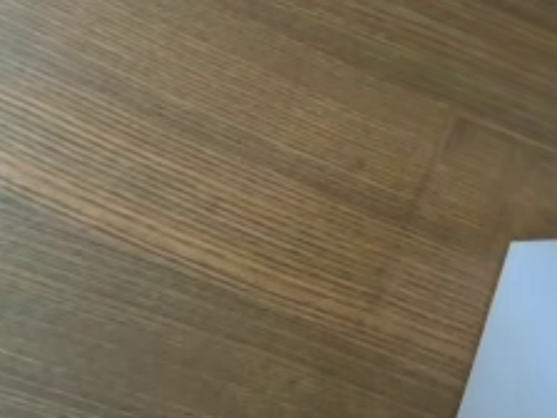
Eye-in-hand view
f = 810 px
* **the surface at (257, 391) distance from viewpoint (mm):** 316
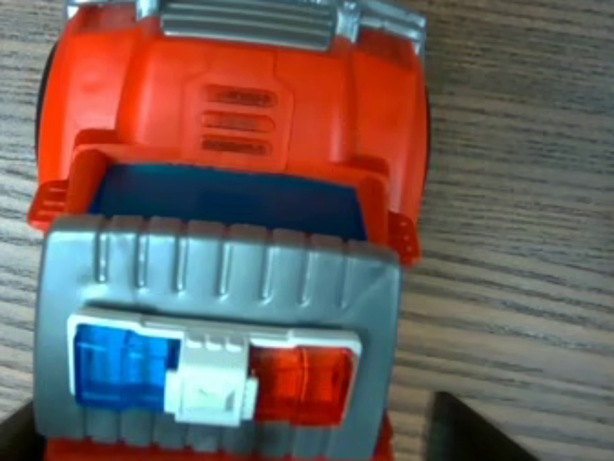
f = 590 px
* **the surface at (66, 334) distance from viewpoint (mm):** 65
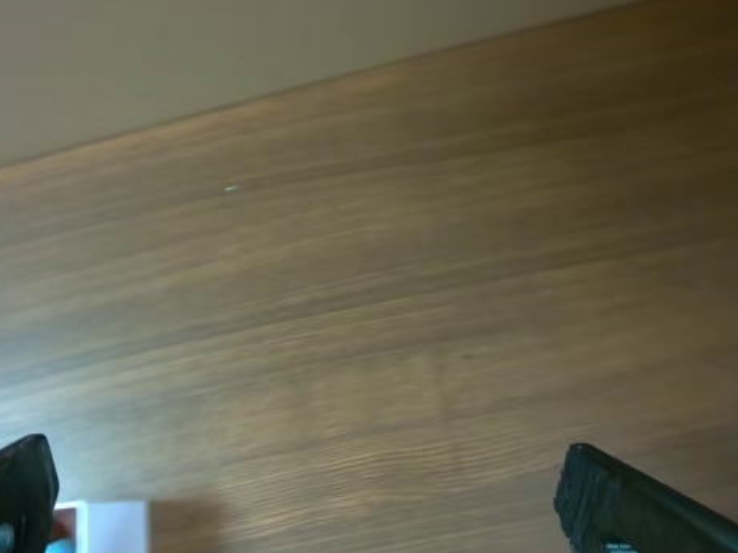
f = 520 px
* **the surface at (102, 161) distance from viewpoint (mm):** 475
